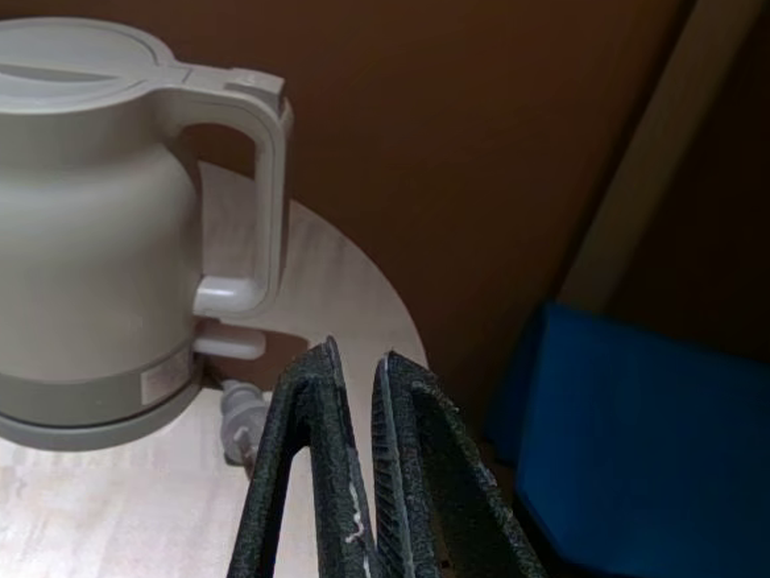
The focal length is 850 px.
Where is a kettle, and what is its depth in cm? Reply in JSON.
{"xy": [59, 99], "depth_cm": 34.5}
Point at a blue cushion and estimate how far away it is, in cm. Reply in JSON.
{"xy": [662, 436], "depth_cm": 75.8}
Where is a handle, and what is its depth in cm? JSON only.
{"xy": [235, 99], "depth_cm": 36.6}
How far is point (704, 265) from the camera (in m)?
0.830
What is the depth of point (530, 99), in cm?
75.6
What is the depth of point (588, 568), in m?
0.732
